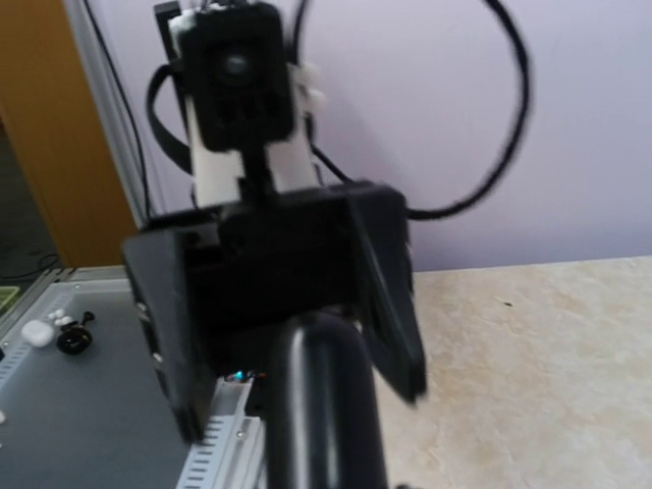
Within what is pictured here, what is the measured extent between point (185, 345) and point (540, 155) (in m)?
0.655

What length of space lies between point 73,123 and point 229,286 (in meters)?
1.399

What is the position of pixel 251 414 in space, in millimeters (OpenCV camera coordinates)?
(-77, 187, 558)

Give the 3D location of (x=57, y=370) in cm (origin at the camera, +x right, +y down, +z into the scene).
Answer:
(-37.0, 17.6, 67.3)

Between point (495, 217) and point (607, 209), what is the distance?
0.560ft

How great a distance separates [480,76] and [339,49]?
0.605ft

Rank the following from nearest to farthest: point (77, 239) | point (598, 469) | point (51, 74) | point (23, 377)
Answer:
point (598, 469), point (23, 377), point (51, 74), point (77, 239)

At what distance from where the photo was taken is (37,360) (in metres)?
0.701

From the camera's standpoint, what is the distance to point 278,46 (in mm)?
163

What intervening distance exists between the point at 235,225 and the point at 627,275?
2.123ft

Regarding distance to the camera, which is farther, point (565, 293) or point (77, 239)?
point (77, 239)

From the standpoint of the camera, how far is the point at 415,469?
0.466 meters

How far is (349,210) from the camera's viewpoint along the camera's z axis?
189 mm

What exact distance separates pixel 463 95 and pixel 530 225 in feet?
0.736

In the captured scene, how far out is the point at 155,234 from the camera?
0.180 m

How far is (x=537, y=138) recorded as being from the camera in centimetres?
66.7

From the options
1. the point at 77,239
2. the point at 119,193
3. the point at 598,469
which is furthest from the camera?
the point at 77,239

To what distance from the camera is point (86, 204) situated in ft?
5.008

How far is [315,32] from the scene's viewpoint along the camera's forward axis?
0.630m

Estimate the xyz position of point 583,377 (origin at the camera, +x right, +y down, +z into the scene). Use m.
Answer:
(0.285, 0.144, 0.521)

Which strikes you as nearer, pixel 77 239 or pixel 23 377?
pixel 23 377

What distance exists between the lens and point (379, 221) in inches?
7.10
